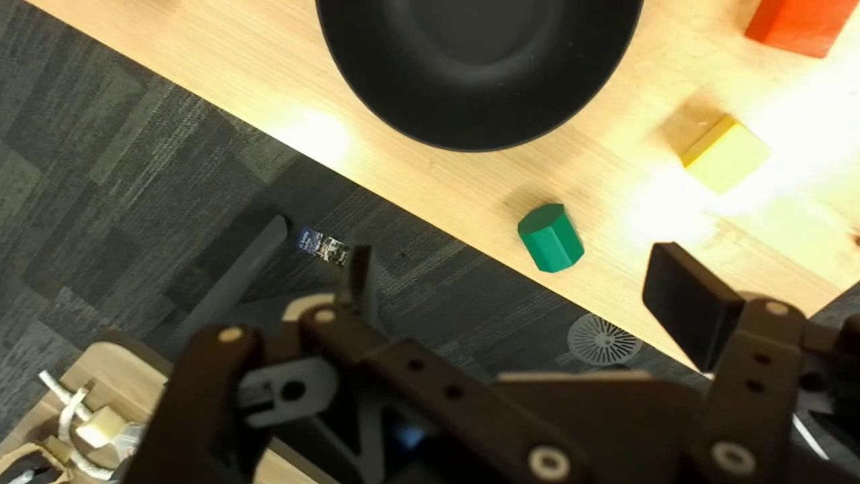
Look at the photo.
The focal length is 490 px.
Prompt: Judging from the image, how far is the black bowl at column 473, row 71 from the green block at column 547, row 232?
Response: The green block at column 547, row 232 lies at a distance from the black bowl at column 473, row 71 of about 12.2 cm.

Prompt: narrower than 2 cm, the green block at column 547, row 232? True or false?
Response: False

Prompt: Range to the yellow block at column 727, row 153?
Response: The yellow block at column 727, row 153 lies at roughly 30.8 cm from the camera.

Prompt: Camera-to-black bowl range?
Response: The depth of the black bowl is 33.2 cm.

